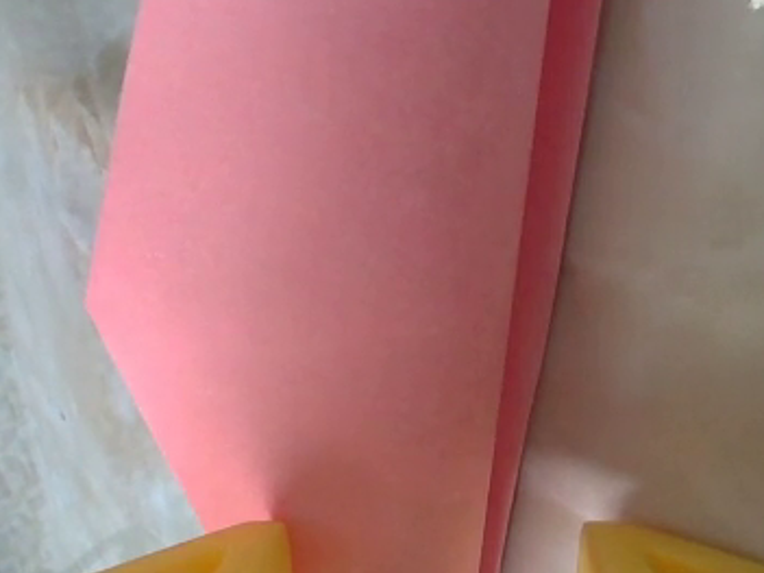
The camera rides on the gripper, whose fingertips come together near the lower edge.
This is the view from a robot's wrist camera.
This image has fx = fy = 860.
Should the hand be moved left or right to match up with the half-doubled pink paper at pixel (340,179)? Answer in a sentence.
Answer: With the gripper as reference, the half-doubled pink paper at pixel (340,179) sits to the left.
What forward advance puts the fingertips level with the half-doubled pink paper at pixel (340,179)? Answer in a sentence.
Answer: Looking down the gripper's axis, the fingertips are behind the half-doubled pink paper at pixel (340,179) by 18 mm.
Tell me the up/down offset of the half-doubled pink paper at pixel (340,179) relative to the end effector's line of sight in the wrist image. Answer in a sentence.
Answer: Aligning the fingers with the half-doubled pink paper at pixel (340,179), as seen in the wrist camera, takes a vertical move of 38 mm up.
